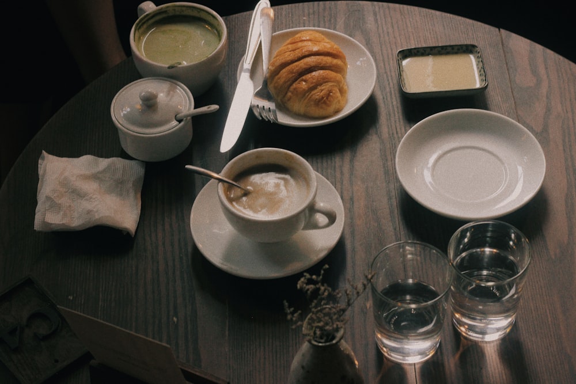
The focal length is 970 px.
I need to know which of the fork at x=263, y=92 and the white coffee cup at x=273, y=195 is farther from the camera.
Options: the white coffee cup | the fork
the fork
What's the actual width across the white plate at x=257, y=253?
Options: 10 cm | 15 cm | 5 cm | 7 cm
15 cm
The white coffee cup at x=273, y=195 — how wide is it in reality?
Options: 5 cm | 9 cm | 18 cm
9 cm
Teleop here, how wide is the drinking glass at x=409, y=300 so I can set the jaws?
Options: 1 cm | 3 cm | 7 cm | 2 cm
7 cm
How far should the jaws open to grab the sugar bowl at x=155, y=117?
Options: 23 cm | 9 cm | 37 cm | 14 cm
9 cm
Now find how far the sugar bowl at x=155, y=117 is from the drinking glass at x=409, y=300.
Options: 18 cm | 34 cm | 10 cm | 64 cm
34 cm
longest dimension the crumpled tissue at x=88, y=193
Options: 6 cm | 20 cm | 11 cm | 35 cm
11 cm
